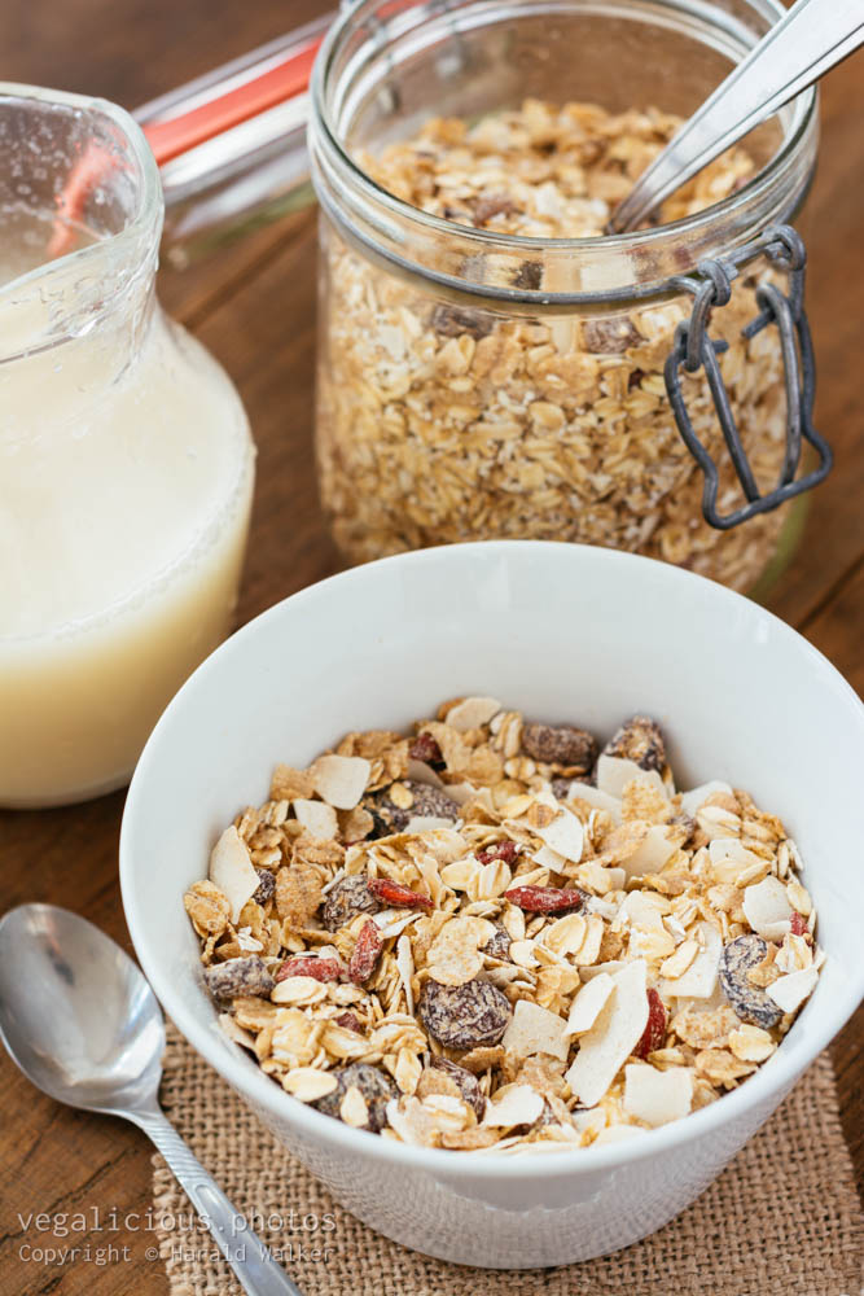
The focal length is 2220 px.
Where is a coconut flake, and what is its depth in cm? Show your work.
Position in the image: (612, 1036)
Edge pixels: (580, 1100), (644, 960)
Size in pixels = √((644 - 580)² + (1100 - 960)²) = 154 px
Physical size ≈ 2.4 cm
Distance = focal length · physical size / size in pixels = 2220 · 2.4 / 154 = 34.6 cm
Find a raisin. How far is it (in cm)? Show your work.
Position in the image: (417, 808)
Edge pixels: (372, 814), (454, 801)
Size in pixels = √((454 - 372)² + (814 - 801)²) = 83 px
Physical size ≈ 1.5 cm
Distance = focal length · physical size / size in pixels = 2220 · 1.5 / 83 = 40.1 cm
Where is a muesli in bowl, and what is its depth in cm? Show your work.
Position in the image: (505, 935)
Edge pixels: (189, 914), (816, 945)
Size in pixels = √((816 - 189)² + (945 - 914)²) = 628 px
Physical size ≈ 10.3 cm
Distance = focal length · physical size / size in pixels = 2220 · 10.3 / 628 = 36.4 cm
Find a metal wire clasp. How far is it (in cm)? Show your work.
Position in the image: (794, 373)
Edge pixels: (750, 244), (750, 516)
Size in pixels = 516 - 244 = 272 px
Physical size ≈ 4.8 cm
Distance = focal length · physical size / size in pixels = 2220 · 4.8 / 272 = 39.2 cm
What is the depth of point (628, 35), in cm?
45.4
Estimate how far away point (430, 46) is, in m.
0.45
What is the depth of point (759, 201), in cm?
38.6
